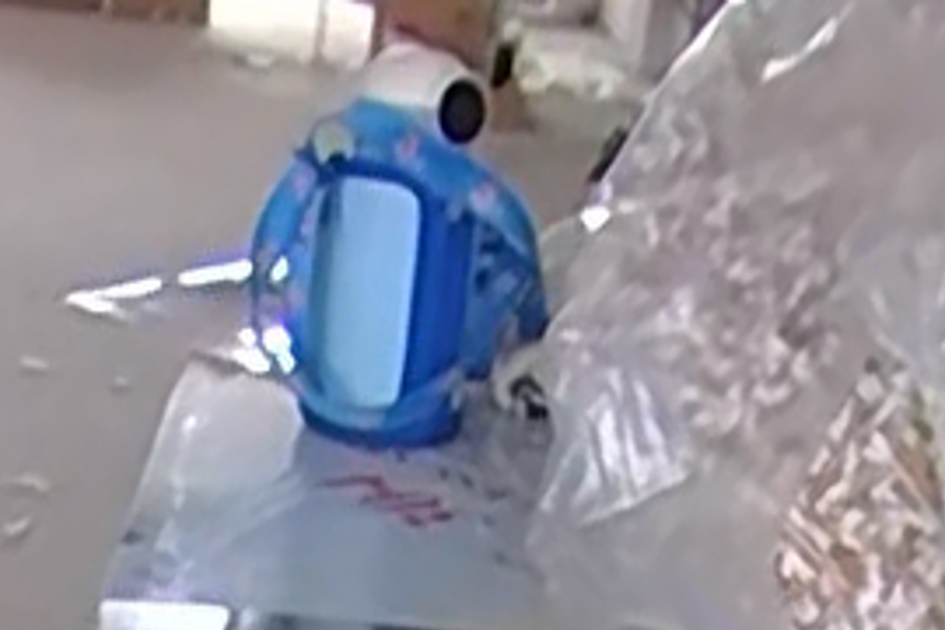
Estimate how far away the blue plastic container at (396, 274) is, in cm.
119.9
